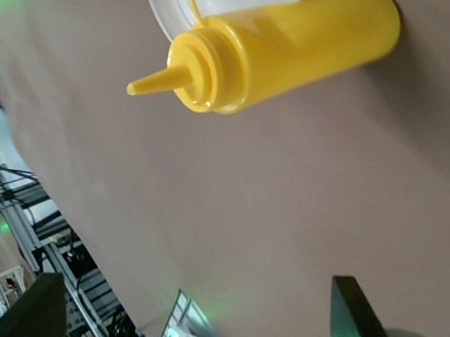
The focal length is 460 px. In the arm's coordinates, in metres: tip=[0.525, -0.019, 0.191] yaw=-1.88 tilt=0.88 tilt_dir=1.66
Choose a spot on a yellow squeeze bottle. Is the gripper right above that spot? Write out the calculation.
Yellow squeeze bottle: pixel (243, 56)
Going straight down, the gripper lands at: (441, 130)
Gap right in the picture ≈ -0.041 m
Gap up in the picture ≈ 0.065 m
Picture right, in the arm's axes = (cos(yaw), sin(yaw)) = (cos(-1.88), sin(-1.88)) = (-0.304, -0.953)
Picture up, in the arm's axes = (-sin(yaw), cos(yaw)) = (0.953, -0.304)
Move = gap right × picture right + gap up × picture up = -0.041 × (-0.304, -0.953) + 0.065 × (0.953, -0.304) = (0.074, 0.019) m
New position = tip + move = (0.525, -0.019) + (0.074, 0.019) = (0.599, 0.000) m
Length of the move = √(0.074² + 0.019²) = 0.076 m
Lined up (within 0.02 m)? 0.076 ≥ 0.02, so no
